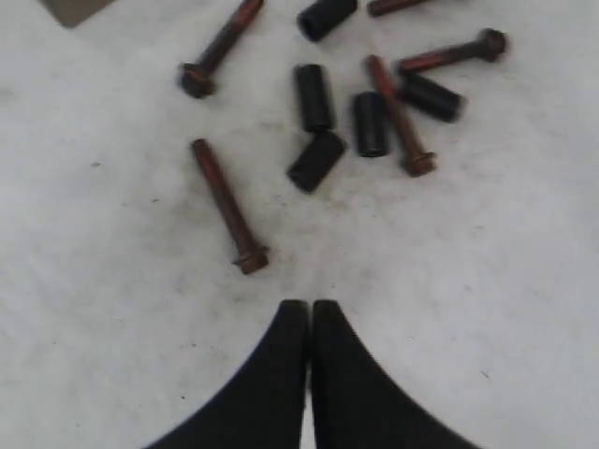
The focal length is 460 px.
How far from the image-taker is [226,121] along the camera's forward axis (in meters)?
0.257

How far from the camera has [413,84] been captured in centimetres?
27.5

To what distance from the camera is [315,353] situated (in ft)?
0.330

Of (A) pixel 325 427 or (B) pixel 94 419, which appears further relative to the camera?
(B) pixel 94 419

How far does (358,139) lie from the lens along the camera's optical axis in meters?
0.263

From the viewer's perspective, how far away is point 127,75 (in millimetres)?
248

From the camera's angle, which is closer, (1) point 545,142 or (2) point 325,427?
(2) point 325,427

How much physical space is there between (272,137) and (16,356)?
16.4 centimetres

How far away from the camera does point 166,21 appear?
259 mm

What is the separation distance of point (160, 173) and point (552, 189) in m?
0.244

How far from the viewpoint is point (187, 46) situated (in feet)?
0.850

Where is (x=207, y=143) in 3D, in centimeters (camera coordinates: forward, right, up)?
(24.9, -5.0, 3.3)

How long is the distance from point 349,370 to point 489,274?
225 mm

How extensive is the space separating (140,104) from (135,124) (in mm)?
12

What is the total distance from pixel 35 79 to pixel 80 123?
3.2 cm

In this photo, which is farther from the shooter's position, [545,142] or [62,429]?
[545,142]

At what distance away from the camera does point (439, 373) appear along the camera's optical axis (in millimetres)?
262

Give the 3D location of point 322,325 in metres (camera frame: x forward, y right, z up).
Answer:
(0.101, 0.005, -0.026)

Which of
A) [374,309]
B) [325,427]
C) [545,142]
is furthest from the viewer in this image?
[545,142]

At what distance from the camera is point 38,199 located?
0.744ft

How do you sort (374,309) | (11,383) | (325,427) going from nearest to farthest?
(325,427)
(11,383)
(374,309)

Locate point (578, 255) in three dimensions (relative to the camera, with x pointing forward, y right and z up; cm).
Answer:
(29.9, 17.8, -3.3)

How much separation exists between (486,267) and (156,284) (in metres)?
0.191
